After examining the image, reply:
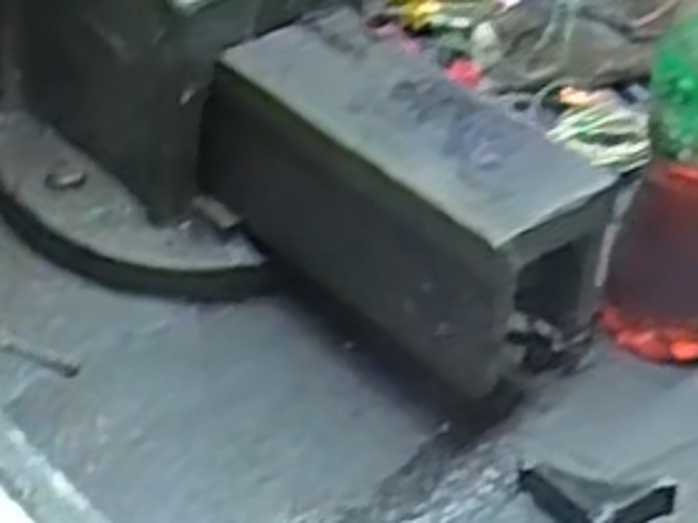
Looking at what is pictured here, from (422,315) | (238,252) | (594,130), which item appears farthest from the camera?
(594,130)

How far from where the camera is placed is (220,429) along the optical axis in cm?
80.4

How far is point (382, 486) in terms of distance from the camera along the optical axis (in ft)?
2.63

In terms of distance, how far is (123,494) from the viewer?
760mm

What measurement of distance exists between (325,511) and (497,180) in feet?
0.64

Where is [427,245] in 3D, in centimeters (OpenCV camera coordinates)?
(3.9, -0.8, 75.3)

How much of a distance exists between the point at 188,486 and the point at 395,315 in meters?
0.15

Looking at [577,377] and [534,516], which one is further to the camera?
[577,377]

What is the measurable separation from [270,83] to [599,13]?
0.48 metres

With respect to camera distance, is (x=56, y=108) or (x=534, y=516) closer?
(x=534, y=516)

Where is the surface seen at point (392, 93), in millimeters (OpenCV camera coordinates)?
(24, -94, 828)

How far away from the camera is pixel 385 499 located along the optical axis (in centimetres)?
79.7

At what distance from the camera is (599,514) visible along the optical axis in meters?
0.77

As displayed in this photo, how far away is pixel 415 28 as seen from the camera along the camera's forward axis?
117.6cm

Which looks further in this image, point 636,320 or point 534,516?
point 636,320

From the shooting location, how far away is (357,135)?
0.78m

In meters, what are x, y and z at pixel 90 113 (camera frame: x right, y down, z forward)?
(-0.160, -0.092, 0.903)

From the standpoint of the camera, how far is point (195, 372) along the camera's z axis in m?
0.84

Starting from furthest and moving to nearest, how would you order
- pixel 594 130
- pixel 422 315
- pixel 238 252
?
pixel 594 130
pixel 238 252
pixel 422 315

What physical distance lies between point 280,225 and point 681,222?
0.24m

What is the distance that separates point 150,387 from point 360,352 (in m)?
0.13

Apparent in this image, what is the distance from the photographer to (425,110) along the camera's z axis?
812 millimetres

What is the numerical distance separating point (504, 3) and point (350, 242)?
430 millimetres
